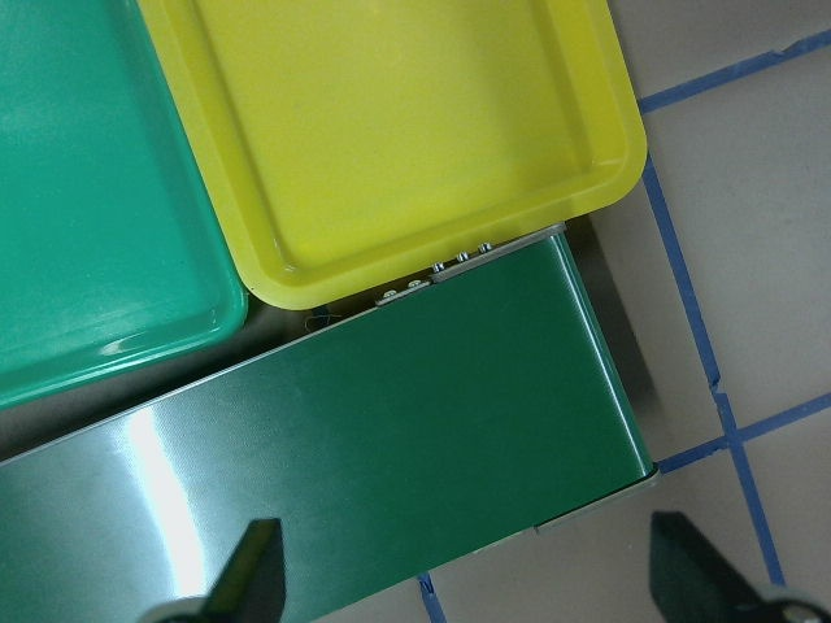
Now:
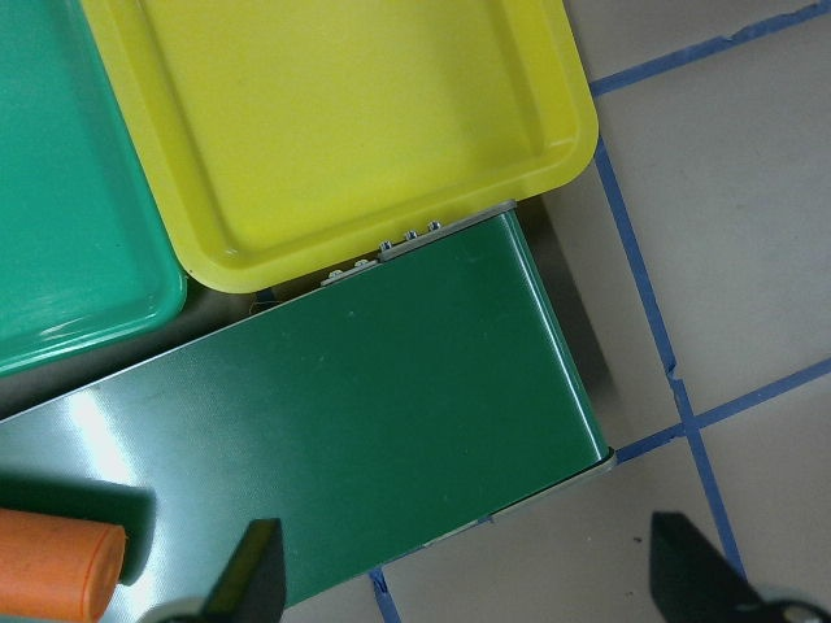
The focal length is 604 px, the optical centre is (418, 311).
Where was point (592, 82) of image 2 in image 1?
[641, 99]
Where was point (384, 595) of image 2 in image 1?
[431, 595]
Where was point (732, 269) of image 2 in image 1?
[780, 284]
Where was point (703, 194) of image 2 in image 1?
[751, 209]
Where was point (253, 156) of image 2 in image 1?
[309, 175]
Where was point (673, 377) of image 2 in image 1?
[717, 390]
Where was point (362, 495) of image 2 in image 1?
[414, 506]
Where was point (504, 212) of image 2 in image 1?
[554, 234]
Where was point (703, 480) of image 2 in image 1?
[745, 493]
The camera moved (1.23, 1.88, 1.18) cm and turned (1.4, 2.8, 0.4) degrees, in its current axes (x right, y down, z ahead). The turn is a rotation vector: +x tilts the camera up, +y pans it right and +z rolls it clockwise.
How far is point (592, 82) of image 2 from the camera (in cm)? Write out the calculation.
In image 1: (641, 99)
Lens distortion: small
With the camera's turn undone = (641, 99) rotated by (-1.4, -2.8, -0.4) degrees = (605, 117)
Disparity in y = 117 - 82 = 35 px
Pixels from centre = 117 - 311 = -194 px
Depth = (focal length * move down - pixels from centre * move ahead) / disparity = (604 * 1.88 - (-194) * 1.18) / 35 = (1135.52 - (-228.92)) / 35 = 1364.44 / 35 = 39.0 cm
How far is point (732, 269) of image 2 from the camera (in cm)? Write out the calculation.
In image 1: (780, 284)
Lens distortion: small
With the camera's turn undone = (780, 284) rotated by (-1.4, -2.8, -0.4) degrees = (741, 297)
Disparity in y = 297 - 269 = 28 px
Pixels from centre = 297 - 311 = -14 px
Depth = (focal length * move down - pixels from centre * move ahead) / disparity = (604 * 1.88 - (-14) * 1.18) / 28 = (1135.52 - (-16.52)) / 28 = 1152.04 / 28 = 41.1 cm
